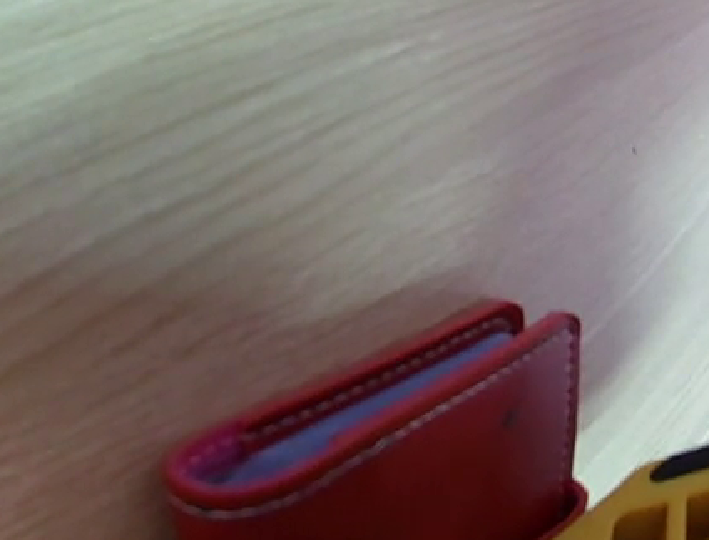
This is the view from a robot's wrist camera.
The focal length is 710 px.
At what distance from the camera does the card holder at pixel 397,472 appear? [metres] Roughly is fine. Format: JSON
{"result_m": 0.09}
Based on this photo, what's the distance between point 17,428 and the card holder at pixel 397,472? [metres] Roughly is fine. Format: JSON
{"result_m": 0.05}
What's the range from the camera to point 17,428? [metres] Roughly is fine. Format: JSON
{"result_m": 0.07}
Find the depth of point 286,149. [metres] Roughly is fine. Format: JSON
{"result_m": 0.09}
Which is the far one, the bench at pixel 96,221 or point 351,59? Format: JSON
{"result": "point 351,59"}
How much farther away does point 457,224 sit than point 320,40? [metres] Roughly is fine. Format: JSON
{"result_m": 0.02}
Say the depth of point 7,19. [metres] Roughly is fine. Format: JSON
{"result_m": 0.07}
